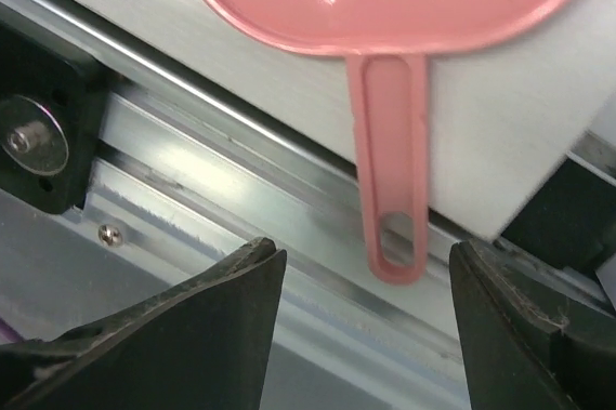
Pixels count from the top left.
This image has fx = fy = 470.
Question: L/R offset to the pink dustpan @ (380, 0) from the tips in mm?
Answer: Right by 5 mm.

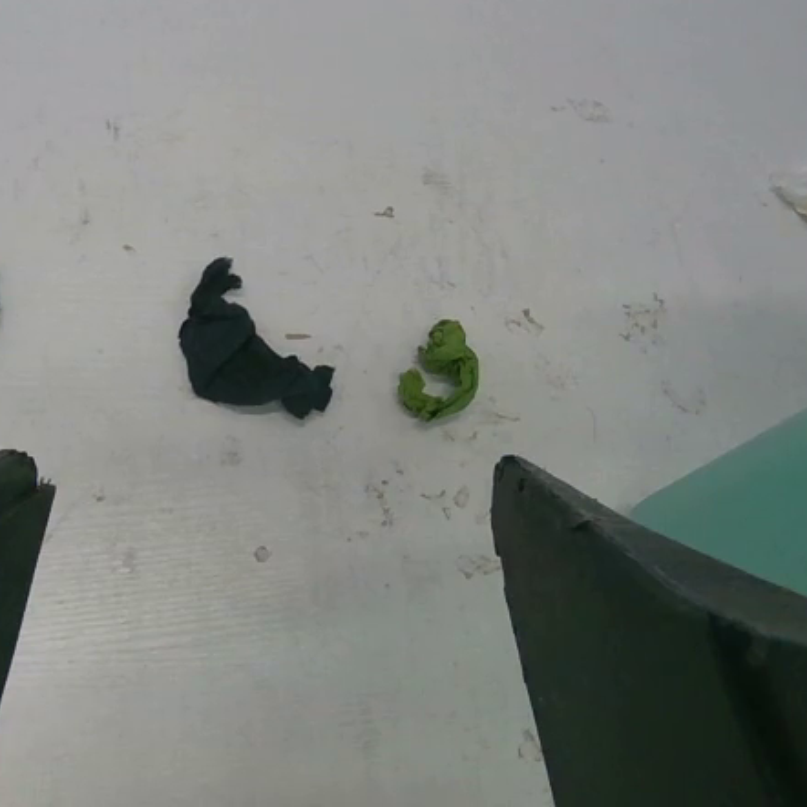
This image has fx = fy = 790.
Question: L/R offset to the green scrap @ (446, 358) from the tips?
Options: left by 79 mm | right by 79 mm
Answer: right by 79 mm

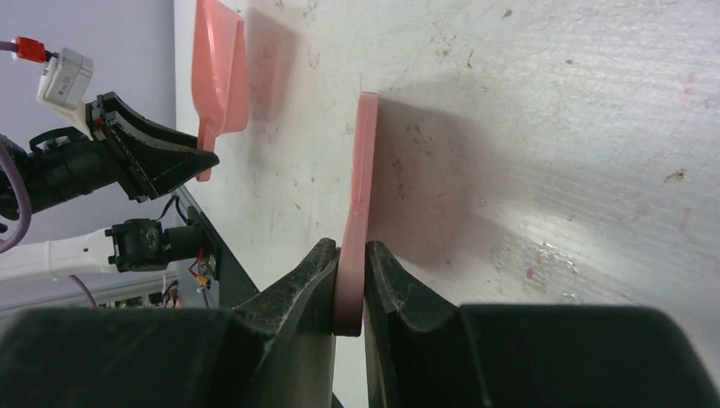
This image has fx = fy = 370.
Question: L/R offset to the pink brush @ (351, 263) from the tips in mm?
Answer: Right by 1 mm.

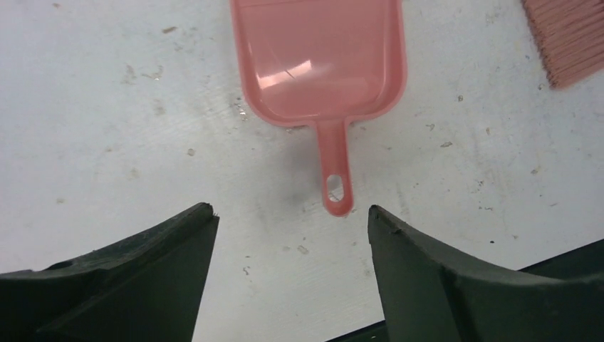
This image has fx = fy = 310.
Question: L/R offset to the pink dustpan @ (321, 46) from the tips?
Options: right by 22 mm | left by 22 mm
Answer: right by 22 mm

